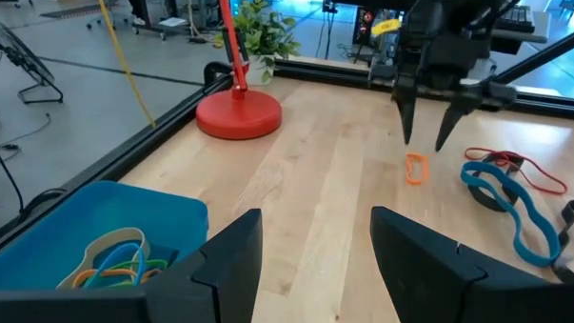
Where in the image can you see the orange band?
(416,168)

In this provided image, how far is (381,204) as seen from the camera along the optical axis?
14.91 inches

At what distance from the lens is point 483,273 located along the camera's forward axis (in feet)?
0.197

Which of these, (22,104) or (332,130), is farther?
(22,104)

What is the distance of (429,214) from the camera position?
36.6 cm

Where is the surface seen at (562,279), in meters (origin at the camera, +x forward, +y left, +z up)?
(0.298, -0.269, -0.116)

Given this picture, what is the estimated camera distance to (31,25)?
4.077 metres

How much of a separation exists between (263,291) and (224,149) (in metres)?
0.244

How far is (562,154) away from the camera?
49.5 cm

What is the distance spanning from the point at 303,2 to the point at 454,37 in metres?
4.837

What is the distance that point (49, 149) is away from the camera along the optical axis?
1.916m

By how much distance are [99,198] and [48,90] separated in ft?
9.939

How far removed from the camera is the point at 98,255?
0.970 feet

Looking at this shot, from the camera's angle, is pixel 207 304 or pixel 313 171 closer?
pixel 207 304

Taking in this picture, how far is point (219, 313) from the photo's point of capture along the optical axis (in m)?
0.061

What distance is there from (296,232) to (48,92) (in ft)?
10.102

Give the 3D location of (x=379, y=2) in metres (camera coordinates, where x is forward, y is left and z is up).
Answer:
(1.166, -0.350, 0.603)

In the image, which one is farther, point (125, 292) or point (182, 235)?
point (182, 235)
